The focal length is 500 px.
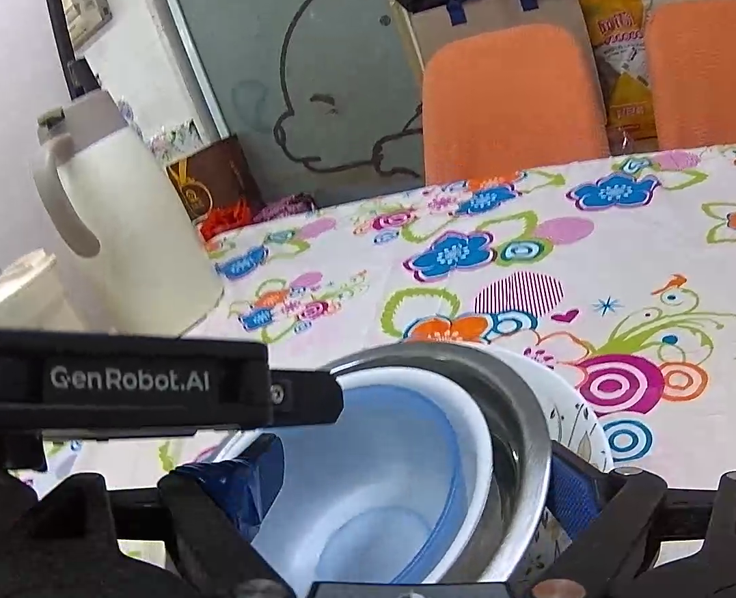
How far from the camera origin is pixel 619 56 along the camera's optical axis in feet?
3.486

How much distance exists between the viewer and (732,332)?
0.232 meters

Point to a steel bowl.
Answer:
(520,420)

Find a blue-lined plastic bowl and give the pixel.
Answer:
(359, 488)

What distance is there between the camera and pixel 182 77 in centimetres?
174.0

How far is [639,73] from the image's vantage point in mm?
1050

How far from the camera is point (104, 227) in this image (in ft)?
1.408

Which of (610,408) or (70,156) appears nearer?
(610,408)

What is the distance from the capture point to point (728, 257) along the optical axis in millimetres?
288

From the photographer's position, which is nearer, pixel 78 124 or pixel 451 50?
pixel 78 124

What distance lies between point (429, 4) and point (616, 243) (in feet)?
3.402

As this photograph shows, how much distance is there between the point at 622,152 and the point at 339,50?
0.936m

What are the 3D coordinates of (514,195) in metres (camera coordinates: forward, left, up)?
(0.502, -0.149, 0.108)

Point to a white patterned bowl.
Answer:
(581, 420)

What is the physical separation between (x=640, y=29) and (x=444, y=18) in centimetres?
50.9

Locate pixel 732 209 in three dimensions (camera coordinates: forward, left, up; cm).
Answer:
(33.5, -29.6, 7.7)

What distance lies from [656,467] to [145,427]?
19.9 centimetres

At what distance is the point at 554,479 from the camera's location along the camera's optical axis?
0.112 m

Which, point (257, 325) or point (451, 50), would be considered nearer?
point (257, 325)

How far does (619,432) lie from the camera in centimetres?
21.3
